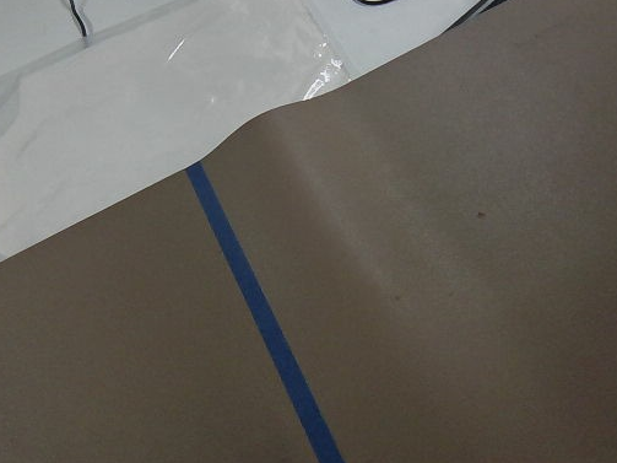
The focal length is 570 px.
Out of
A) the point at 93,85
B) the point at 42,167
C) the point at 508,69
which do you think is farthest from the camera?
the point at 93,85

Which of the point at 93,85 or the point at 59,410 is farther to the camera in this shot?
the point at 93,85

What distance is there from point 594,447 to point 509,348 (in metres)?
0.050

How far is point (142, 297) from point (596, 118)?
0.261 meters

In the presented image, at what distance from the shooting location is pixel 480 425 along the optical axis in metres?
0.248

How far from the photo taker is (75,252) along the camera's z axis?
327 millimetres

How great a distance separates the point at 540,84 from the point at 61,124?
0.407m

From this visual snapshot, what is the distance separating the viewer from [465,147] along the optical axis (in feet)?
1.020

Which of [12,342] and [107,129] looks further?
[107,129]

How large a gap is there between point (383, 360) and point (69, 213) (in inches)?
12.44

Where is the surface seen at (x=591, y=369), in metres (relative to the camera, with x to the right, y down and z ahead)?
(0.123, 0.059, 0.250)

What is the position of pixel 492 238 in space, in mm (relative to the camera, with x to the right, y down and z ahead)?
(91, 4, 285)

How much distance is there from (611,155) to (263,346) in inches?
7.97

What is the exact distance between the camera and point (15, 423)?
0.944 ft

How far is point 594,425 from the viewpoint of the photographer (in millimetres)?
240

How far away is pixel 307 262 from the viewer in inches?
11.70

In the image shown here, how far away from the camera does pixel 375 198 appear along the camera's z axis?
307 millimetres

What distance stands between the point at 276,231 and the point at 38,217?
10.37 inches

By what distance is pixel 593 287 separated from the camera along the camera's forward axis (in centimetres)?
26.5

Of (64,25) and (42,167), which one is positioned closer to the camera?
(42,167)

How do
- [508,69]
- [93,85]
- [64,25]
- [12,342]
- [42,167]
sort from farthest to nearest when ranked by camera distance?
[64,25] > [93,85] > [42,167] > [508,69] > [12,342]

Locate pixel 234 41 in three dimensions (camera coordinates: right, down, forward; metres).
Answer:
(-0.069, -0.178, 0.527)

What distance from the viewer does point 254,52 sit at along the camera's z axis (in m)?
0.515
